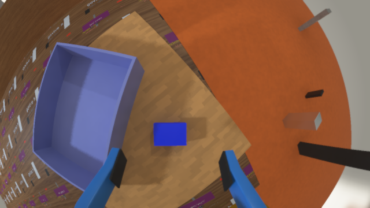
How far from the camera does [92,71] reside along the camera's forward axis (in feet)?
0.729

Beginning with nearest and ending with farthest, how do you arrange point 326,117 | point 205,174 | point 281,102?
point 205,174 < point 281,102 < point 326,117

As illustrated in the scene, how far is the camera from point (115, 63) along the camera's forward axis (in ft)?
0.711

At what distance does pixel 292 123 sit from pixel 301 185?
4.312ft

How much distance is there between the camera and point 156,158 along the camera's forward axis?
0.744 ft

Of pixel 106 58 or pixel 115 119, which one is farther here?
pixel 106 58

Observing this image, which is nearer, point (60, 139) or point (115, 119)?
point (115, 119)

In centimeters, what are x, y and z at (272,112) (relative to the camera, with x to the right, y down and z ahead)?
(98.2, 9.4, 125.8)

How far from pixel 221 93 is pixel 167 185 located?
42.62 inches

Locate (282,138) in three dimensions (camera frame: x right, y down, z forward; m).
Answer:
(1.171, 0.414, 1.254)

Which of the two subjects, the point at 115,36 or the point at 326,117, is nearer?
the point at 115,36

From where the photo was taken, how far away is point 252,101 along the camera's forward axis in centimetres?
123.6

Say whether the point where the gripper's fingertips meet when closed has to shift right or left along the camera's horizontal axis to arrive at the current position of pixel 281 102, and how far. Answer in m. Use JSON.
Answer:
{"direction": "right", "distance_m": 1.168}

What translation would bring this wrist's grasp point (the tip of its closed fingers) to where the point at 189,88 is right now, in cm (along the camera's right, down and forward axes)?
(2.2, -8.5, 11.6)

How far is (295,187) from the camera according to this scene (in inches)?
48.95

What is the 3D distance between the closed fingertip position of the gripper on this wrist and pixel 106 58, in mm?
193

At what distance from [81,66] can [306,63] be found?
254.1cm

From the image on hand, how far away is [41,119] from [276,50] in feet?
6.700

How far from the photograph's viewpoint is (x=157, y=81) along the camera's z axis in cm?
23.8

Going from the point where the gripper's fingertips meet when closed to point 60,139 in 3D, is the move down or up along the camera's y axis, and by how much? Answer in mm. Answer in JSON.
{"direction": "down", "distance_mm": 26}

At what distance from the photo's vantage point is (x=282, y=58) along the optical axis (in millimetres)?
1344

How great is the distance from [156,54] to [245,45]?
140.1 centimetres

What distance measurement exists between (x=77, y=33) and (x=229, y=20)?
5.139 ft

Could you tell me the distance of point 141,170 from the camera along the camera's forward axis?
0.727 feet

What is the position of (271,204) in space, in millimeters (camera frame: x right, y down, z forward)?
(1195, 1404, 1180)

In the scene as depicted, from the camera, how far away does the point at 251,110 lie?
122.8 cm

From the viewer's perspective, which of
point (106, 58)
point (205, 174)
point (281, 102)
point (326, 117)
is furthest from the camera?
point (326, 117)
